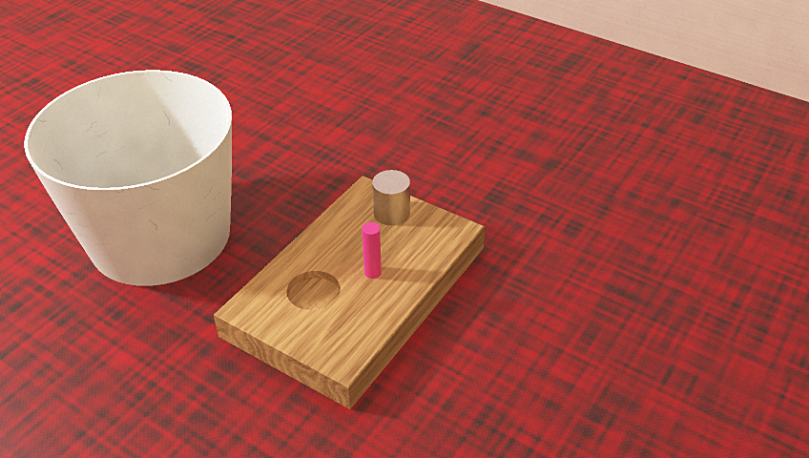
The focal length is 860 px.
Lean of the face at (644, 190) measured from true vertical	90°
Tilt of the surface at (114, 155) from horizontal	81°
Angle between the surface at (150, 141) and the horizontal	81°
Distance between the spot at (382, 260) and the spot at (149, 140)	12.9 centimetres
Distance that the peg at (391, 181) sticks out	1.8 centimetres
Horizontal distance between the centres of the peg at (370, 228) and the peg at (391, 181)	3.8 centimetres
